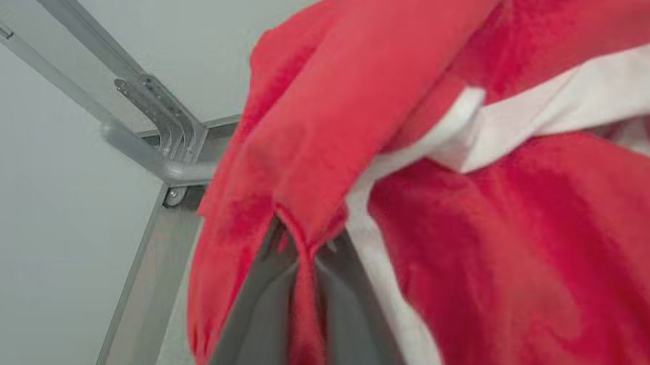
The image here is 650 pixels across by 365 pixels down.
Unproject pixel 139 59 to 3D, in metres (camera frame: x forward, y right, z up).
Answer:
(0.669, -0.360, 0.241)

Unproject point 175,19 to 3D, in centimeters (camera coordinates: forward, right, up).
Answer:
(59.2, -25.4, 28.0)

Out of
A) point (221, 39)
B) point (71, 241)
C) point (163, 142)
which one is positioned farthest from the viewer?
point (163, 142)

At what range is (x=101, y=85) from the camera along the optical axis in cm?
61.6

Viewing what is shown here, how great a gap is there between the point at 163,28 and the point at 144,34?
4.5 centimetres

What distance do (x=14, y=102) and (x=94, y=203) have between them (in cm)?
19.4

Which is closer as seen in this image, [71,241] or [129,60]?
[71,241]

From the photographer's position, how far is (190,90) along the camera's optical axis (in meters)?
0.74

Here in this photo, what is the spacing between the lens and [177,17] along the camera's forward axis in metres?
0.59

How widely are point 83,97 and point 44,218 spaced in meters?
0.21

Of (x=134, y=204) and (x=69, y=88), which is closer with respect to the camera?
(x=69, y=88)

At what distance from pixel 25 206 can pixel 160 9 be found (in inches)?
14.79

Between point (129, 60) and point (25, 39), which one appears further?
point (129, 60)

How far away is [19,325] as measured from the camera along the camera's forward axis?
1.525ft

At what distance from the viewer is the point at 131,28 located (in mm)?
614

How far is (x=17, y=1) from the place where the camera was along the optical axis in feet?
1.57

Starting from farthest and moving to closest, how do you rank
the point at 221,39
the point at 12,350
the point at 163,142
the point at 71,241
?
the point at 163,142, the point at 221,39, the point at 71,241, the point at 12,350

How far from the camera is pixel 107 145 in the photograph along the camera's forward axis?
0.61m

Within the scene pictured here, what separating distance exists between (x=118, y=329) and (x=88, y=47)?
507mm

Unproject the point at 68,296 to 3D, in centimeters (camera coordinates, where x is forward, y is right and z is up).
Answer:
(53.2, -41.0, -18.2)

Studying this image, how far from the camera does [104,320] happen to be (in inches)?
22.94

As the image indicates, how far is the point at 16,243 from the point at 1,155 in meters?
0.13

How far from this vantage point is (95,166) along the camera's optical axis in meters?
0.58
